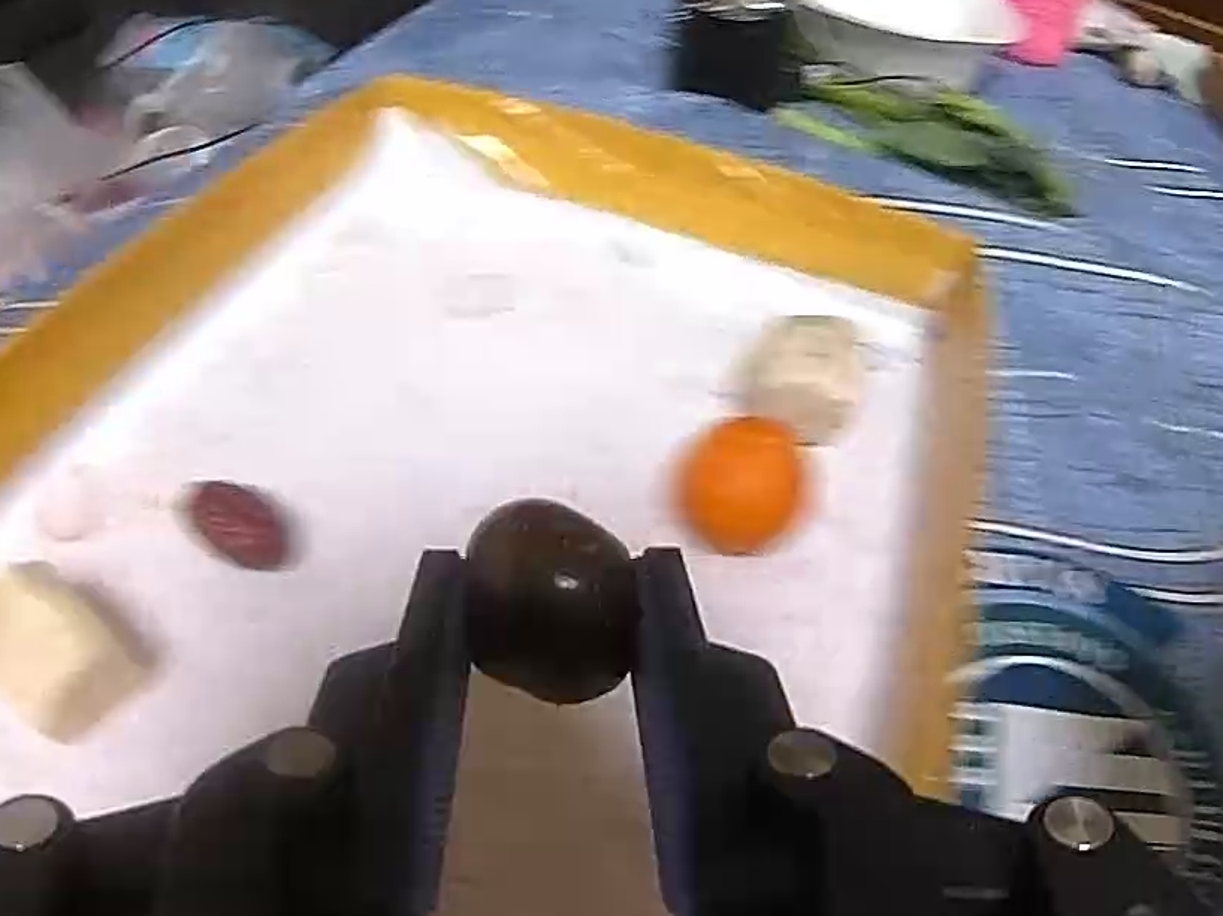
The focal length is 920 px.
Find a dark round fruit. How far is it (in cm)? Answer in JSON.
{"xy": [550, 582], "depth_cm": 11.3}
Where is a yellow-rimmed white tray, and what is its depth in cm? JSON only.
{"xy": [443, 305], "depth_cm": 29.7}
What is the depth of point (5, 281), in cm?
56.5
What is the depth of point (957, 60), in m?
0.414
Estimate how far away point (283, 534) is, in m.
0.212
